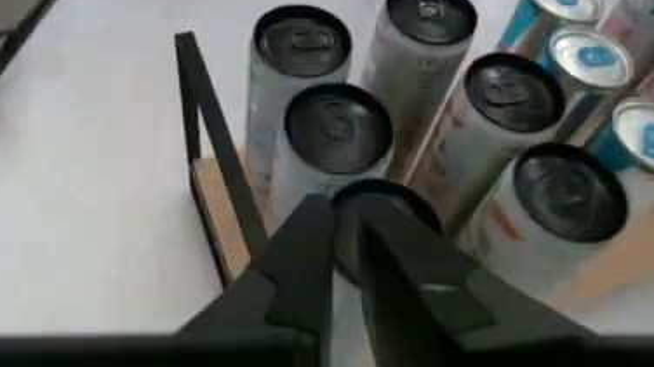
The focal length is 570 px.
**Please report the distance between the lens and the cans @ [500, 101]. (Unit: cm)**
about 29.8 centimeters

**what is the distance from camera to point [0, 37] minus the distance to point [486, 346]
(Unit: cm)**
about 46.3 centimeters

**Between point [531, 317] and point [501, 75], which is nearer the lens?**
point [531, 317]

